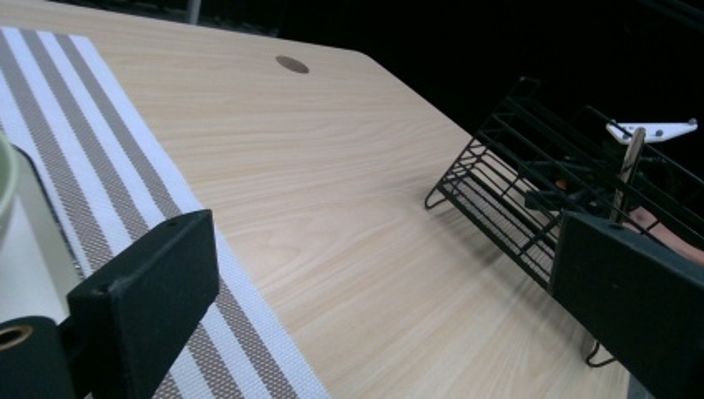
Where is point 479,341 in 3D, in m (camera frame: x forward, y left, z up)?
(0.261, -0.094, -0.104)

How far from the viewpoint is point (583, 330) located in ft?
1.08

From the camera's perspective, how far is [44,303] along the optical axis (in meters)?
0.16

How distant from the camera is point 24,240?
0.18 meters

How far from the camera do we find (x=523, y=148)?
48.79 inches

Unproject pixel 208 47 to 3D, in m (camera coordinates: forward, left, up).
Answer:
(0.436, 0.173, 0.185)

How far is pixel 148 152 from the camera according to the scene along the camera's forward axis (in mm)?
260

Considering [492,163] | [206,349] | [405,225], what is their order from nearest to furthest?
[206,349] < [405,225] < [492,163]

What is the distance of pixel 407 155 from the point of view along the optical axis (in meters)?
0.45

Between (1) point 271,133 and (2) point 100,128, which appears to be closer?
(2) point 100,128

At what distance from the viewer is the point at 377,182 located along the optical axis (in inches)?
14.48

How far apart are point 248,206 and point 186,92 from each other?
156mm

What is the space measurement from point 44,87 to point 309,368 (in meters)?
0.28

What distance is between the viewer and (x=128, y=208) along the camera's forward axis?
0.712 ft

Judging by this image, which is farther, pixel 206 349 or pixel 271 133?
pixel 271 133

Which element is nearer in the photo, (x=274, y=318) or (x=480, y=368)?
(x=274, y=318)

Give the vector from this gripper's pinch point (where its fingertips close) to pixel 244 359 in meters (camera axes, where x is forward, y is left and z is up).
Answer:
(0.068, 0.064, -0.074)

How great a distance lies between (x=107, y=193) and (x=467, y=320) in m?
0.26

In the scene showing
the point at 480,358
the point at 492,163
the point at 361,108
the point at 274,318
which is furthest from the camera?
the point at 492,163

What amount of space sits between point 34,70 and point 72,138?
8.6 cm

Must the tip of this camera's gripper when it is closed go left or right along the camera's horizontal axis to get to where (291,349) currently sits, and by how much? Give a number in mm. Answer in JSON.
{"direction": "left", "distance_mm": 43}

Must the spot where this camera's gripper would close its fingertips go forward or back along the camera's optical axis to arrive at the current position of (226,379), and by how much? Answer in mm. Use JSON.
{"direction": "forward", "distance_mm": 57}

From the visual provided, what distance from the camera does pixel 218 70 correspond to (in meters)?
0.40

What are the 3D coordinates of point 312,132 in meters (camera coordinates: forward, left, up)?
(0.387, 0.040, 0.072)

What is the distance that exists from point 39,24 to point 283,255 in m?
0.31

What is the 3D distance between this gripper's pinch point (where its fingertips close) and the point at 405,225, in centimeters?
22.3

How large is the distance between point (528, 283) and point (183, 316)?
350 millimetres
